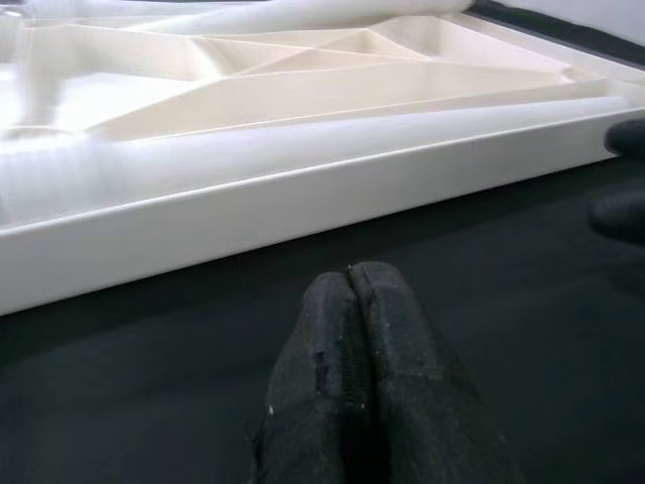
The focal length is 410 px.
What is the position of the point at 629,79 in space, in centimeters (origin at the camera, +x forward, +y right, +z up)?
(30.4, 22.7, 12.5)

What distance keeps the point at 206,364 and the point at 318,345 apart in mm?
89

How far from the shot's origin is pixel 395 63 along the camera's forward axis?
306 millimetres

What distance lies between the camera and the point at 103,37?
33.7cm

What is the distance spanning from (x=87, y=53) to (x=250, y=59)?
0.139m

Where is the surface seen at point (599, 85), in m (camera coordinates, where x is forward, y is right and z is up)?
(0.281, 0.189, 0.111)

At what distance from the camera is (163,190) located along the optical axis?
0.157 metres

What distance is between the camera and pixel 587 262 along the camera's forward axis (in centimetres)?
19.1

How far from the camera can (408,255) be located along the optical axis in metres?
0.190

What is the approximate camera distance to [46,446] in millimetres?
119

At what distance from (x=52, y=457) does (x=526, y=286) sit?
0.182 meters

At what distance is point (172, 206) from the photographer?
0.154m

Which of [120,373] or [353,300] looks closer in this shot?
[353,300]

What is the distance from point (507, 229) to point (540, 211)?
0.029 m

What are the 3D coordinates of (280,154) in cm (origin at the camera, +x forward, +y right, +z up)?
(17.9, -1.9, 4.0)

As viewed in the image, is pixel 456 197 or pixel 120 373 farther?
pixel 456 197

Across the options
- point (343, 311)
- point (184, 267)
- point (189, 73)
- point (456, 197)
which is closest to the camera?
point (343, 311)

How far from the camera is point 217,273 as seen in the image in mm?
175

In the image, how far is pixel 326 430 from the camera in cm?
5.5

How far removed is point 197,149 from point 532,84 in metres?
0.260

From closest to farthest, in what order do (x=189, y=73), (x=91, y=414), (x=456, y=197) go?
1. (x=91, y=414)
2. (x=456, y=197)
3. (x=189, y=73)

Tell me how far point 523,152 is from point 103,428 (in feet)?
0.728

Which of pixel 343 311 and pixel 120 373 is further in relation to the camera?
pixel 120 373
